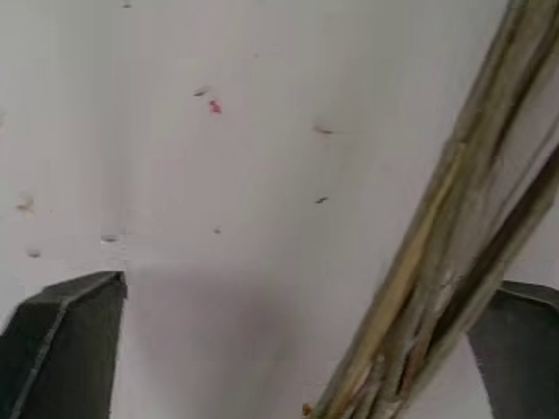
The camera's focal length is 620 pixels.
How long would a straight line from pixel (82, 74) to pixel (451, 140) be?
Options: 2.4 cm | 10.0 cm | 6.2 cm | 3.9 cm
6.2 cm
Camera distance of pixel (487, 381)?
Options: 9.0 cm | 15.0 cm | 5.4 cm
9.0 cm
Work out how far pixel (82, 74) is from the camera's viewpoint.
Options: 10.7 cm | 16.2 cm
10.7 cm
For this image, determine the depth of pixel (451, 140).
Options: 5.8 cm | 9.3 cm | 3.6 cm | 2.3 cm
9.3 cm
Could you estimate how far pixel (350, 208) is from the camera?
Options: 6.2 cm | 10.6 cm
10.6 cm
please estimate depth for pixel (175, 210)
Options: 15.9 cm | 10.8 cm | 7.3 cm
10.8 cm
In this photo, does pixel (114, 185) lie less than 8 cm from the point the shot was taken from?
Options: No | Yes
No
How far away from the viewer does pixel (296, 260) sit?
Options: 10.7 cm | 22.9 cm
10.7 cm
